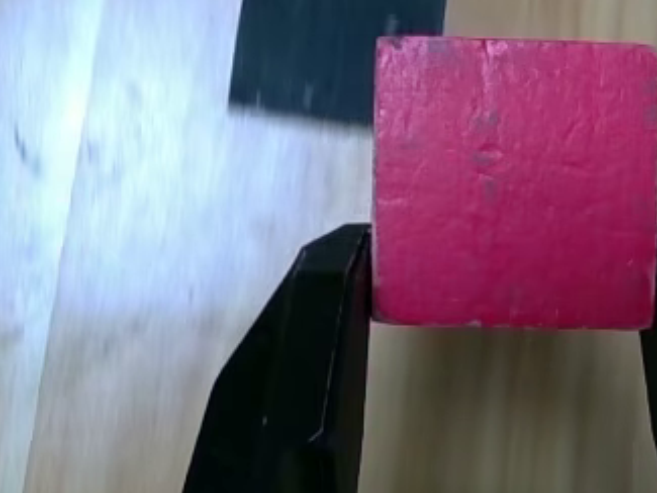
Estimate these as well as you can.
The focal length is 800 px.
| point (112, 27) or point (459, 306) in front | point (459, 306) |
| point (201, 136) camera distance | 7.5 inches |
| point (7, 314) distance from lens | 7.3 inches |
| point (114, 378) depth | 7.3 inches |
| point (189, 304) distance from viewpoint | 7.4 inches |
| point (518, 287) z distance from camera | 4.5 inches |
